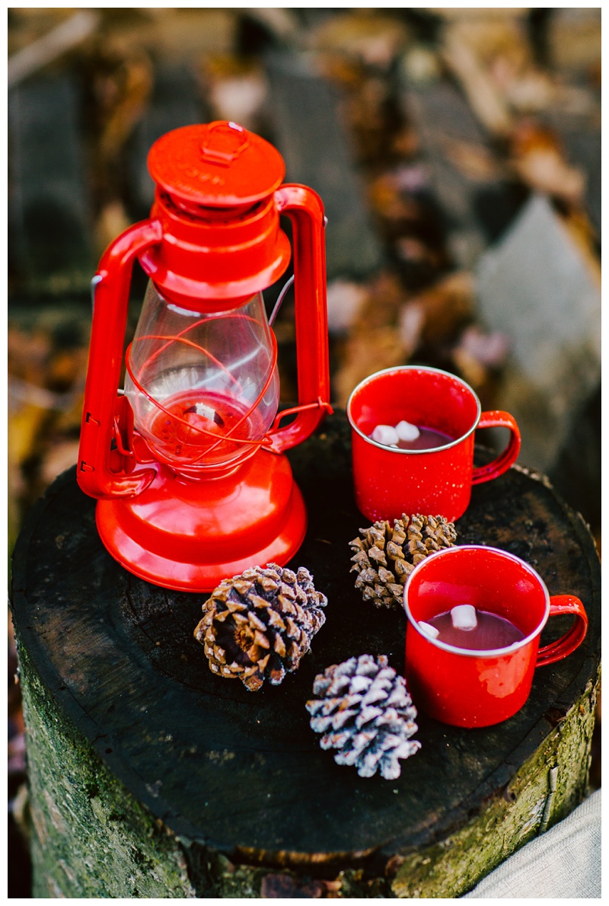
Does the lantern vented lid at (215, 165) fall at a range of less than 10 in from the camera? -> No.
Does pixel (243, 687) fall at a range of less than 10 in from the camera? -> No.
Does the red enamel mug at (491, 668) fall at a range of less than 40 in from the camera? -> Yes.
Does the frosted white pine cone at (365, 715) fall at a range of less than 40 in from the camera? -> Yes.
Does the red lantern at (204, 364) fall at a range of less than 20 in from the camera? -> No.
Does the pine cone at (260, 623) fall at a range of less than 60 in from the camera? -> Yes.
